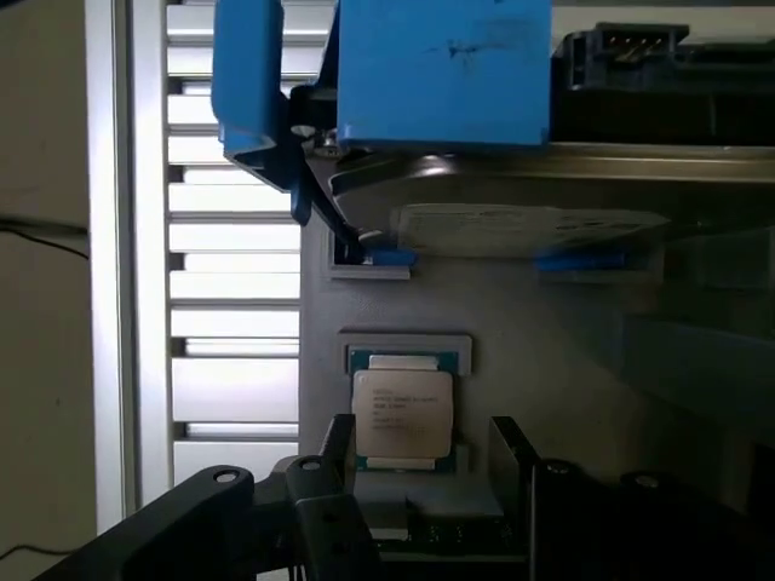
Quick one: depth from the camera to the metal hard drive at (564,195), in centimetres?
Around 7.8 centimeters.
